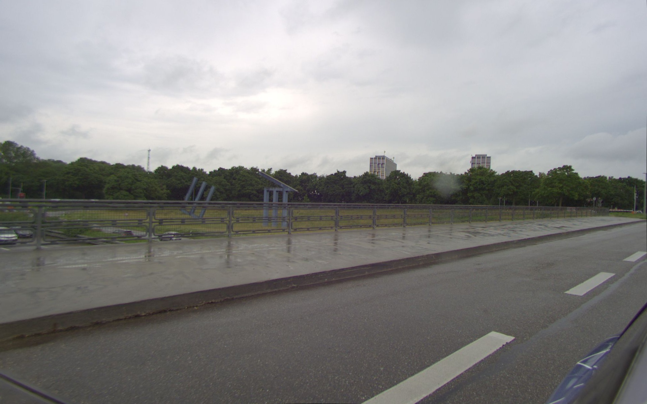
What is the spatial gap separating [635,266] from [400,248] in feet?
18.9

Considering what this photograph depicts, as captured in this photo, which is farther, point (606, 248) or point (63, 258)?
point (606, 248)

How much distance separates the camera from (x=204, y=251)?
301 inches

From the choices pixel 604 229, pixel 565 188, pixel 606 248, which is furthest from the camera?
pixel 565 188

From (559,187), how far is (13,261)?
86.5 metres

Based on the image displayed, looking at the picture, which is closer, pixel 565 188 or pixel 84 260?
pixel 84 260

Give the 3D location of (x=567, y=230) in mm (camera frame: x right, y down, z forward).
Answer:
(12755, 1581, 17156)

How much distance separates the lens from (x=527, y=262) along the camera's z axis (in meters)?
8.83

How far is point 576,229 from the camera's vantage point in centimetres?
1786

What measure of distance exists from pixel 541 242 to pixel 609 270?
6402 millimetres

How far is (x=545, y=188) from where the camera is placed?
74.1m

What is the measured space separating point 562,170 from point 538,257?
78977 mm

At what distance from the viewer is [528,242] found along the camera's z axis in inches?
521

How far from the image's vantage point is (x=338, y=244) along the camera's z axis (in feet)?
31.3

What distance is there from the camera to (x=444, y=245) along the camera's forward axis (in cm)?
1027

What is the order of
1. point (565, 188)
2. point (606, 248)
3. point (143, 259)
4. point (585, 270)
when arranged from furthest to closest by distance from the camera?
point (565, 188)
point (606, 248)
point (585, 270)
point (143, 259)

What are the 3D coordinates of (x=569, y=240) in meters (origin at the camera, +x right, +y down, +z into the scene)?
(10.78, 1.76, 14.39)

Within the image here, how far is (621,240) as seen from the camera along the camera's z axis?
14.7m

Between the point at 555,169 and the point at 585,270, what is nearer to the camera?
the point at 585,270

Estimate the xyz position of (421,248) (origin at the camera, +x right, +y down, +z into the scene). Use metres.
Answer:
(2.89, 1.38, 9.44)

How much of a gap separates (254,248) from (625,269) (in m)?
8.84

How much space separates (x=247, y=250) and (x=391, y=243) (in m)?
4.54

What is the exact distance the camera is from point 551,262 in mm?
8951
